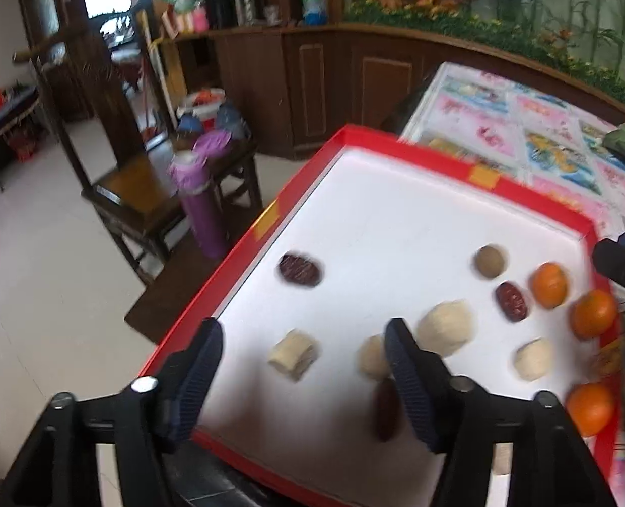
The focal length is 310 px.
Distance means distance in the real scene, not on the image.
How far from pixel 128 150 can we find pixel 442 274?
0.968m

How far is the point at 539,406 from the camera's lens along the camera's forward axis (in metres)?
0.060

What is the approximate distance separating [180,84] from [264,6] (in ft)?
2.404

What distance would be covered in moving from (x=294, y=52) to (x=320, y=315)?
4.522 ft

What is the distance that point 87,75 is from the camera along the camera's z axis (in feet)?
1.996

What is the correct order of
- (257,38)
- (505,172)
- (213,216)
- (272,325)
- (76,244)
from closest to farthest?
(272,325)
(505,172)
(213,216)
(257,38)
(76,244)

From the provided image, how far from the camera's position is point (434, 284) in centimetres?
18.8

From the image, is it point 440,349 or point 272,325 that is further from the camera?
point 272,325

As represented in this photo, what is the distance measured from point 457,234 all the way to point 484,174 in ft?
0.225

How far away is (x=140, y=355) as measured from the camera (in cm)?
90.9

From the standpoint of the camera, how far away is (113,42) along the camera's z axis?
2.528m

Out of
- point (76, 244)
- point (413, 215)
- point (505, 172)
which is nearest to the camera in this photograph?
point (413, 215)

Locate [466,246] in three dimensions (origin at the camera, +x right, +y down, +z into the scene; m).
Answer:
(0.113, -0.004, 0.208)

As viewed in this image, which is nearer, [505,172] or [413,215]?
[413,215]

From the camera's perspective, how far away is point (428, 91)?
1.346 ft

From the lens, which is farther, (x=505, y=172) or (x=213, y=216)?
(x=213, y=216)

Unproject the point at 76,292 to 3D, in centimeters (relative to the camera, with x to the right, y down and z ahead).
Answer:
(-104.4, 18.8, 108.5)

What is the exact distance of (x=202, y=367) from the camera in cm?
8.9

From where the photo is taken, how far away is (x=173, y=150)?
85.4 centimetres

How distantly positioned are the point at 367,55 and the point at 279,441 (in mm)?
1437

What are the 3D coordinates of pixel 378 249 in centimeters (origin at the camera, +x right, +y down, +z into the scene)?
(4.4, -0.2, 20.6)

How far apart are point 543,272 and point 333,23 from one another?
1412 mm

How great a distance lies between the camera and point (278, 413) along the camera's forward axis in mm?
139
